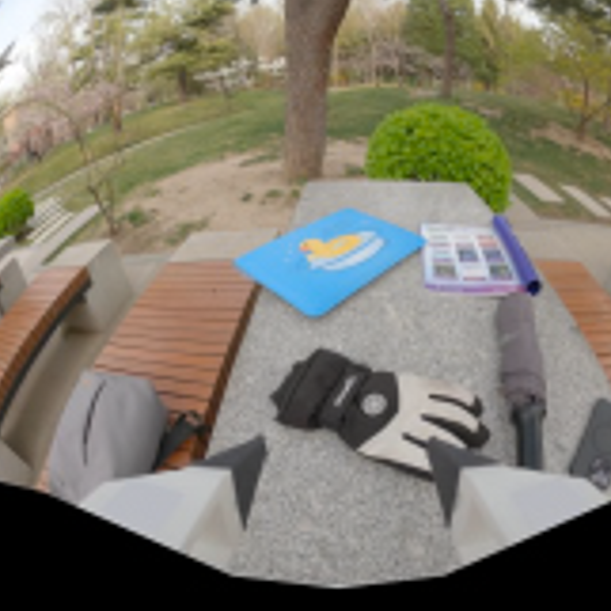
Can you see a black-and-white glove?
Yes

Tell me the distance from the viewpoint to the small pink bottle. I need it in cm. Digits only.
Not in view

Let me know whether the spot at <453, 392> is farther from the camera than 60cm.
No

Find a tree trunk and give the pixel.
<313, 55>

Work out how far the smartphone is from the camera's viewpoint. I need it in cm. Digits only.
26.7

